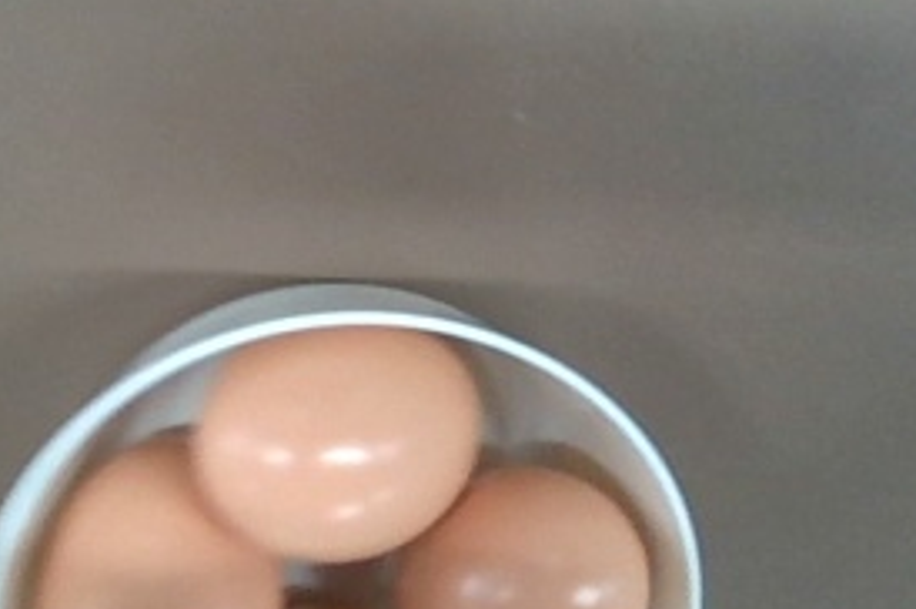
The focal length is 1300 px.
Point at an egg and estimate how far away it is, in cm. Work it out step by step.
Pixel: (339, 433)
Opposite edges: (195, 445), (476, 445)
Size in pixels = 476 - 195 = 281 px
Real size ~ 4.5 cm
Distance from the camera = focal length * real size / size in pixels = 1300 * 4.5 / 281 = 20.8 cm
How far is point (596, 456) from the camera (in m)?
0.223
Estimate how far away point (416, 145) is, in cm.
22.8
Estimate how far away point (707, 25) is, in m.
0.225
